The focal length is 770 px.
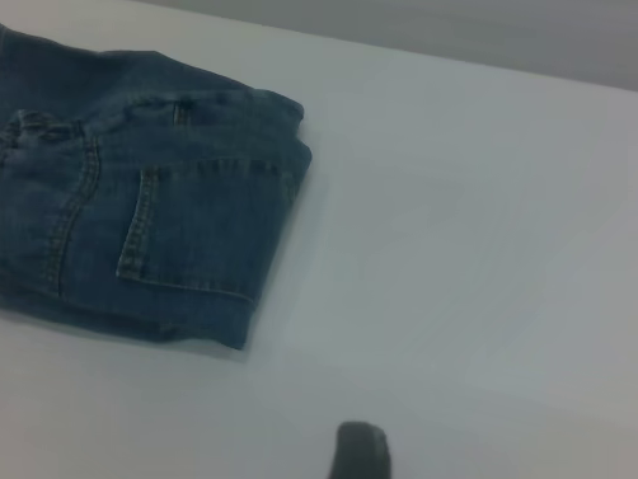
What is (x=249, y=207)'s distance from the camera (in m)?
0.542

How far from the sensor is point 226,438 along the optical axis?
0.464 m

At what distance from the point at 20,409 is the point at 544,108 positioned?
1.593 ft

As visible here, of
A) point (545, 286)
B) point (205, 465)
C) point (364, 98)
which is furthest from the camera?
point (364, 98)

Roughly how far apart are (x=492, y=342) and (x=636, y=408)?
0.094m

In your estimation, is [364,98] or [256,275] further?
[364,98]

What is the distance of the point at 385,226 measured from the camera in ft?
1.917

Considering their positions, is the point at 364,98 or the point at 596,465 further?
the point at 364,98

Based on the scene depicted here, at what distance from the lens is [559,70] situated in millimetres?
750

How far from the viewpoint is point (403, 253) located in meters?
0.567

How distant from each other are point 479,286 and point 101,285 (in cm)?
26.4

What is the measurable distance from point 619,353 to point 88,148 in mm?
412

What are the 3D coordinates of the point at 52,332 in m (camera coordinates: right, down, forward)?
(-0.177, 0.062, 0.509)

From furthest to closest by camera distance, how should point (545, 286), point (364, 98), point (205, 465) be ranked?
point (364, 98)
point (545, 286)
point (205, 465)

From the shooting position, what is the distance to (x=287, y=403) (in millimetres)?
481

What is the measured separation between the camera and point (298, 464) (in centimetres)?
45.5

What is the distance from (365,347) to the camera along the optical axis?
1.677ft

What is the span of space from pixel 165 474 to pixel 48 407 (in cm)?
8.8

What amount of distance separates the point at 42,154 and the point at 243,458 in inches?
11.51

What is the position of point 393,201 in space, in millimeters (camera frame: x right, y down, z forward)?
(58, -30, 602)

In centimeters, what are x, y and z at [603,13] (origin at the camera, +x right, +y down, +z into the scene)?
(24.9, -19.8, 70.2)

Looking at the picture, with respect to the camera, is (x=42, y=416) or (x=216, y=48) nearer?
(x=42, y=416)

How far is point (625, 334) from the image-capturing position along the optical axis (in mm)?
526
